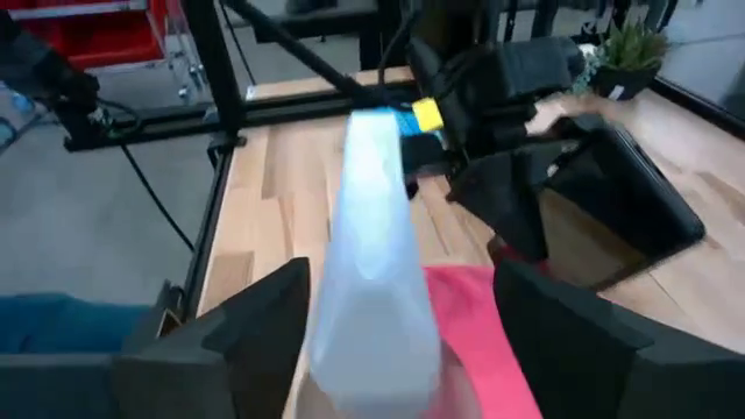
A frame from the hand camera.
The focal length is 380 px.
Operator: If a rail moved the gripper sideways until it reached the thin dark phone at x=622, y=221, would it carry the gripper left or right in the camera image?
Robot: Right.
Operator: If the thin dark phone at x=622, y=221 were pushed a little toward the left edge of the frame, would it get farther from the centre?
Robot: No.
